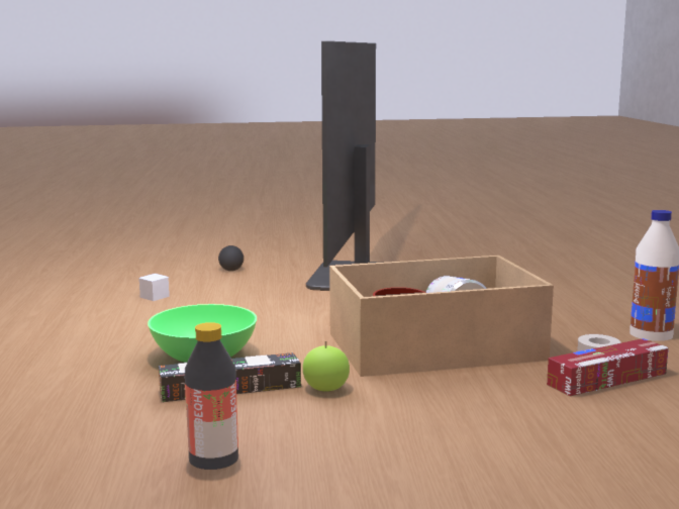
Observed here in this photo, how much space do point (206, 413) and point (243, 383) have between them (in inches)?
9.10

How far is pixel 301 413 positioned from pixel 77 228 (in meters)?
1.40

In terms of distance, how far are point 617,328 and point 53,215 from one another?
171.4 cm

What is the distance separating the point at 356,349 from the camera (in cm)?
126.9

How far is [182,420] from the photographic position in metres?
1.10

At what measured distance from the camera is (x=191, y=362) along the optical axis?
957 mm

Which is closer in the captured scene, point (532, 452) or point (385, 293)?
point (532, 452)

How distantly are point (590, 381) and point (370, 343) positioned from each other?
1.019 ft

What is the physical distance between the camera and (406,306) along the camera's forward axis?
1.25 m

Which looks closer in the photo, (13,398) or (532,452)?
(532,452)

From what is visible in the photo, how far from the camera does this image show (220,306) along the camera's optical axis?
139.9 cm

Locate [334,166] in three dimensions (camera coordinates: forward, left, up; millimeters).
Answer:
(1513, 8, 158)

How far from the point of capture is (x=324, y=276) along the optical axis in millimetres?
1775

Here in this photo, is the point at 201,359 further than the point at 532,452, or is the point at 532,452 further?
the point at 532,452

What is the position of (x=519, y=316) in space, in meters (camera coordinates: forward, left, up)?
(1.292, -0.271, -0.094)

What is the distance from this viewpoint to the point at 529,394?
46.90 inches

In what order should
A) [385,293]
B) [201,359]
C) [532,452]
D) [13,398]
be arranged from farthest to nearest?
[385,293]
[13,398]
[532,452]
[201,359]

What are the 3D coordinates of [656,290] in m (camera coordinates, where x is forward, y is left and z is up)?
(1.390, -0.509, -0.058)

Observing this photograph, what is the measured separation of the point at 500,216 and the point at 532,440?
4.782ft

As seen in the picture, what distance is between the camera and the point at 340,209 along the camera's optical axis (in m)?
1.58

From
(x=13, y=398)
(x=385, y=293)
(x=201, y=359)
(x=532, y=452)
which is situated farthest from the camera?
(x=385, y=293)

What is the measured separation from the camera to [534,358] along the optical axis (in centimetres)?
131.4

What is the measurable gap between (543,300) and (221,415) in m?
0.56
